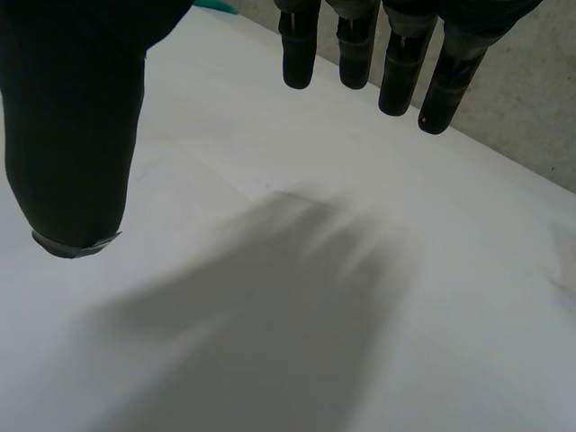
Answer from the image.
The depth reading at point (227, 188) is 8.7 inches.
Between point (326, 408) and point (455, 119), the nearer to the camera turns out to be point (326, 408).
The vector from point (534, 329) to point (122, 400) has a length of 9.0 inches.
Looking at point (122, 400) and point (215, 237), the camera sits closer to point (122, 400).
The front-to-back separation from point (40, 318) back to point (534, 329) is 3.7 inches.
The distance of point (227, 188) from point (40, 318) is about 4.8 inches.
